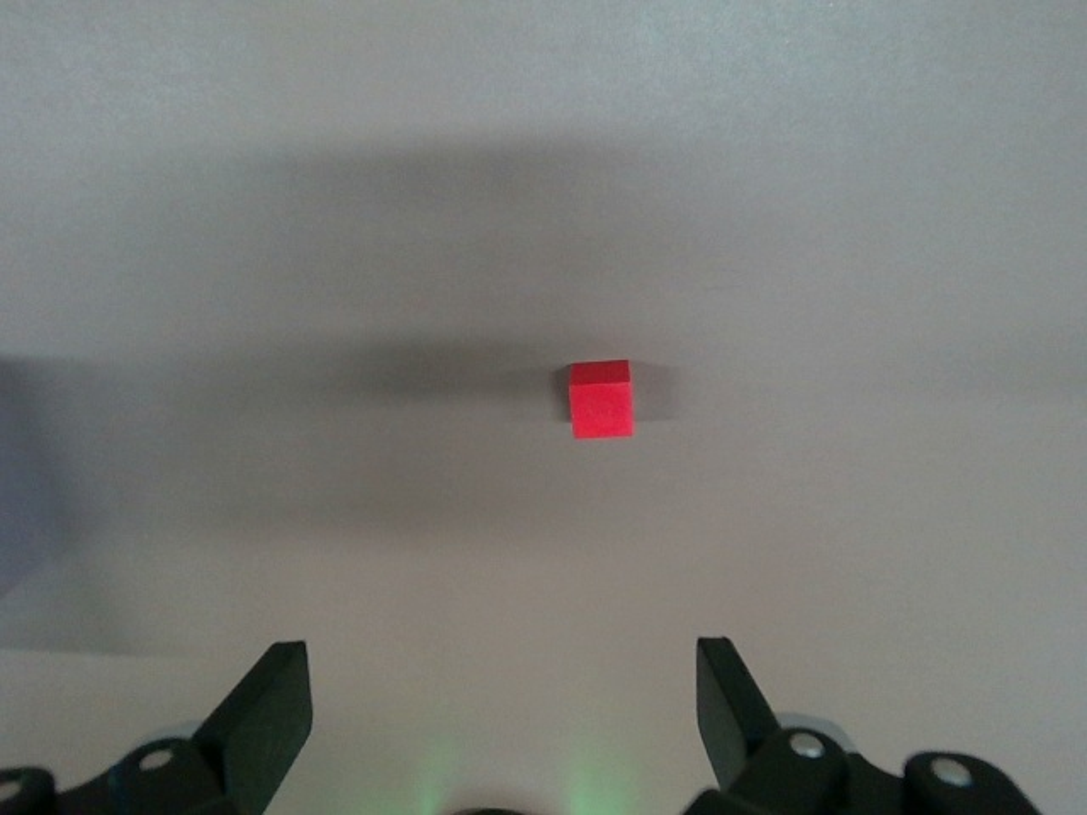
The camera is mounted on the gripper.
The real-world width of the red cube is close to 1.4 in.
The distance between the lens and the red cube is 14.8 in.
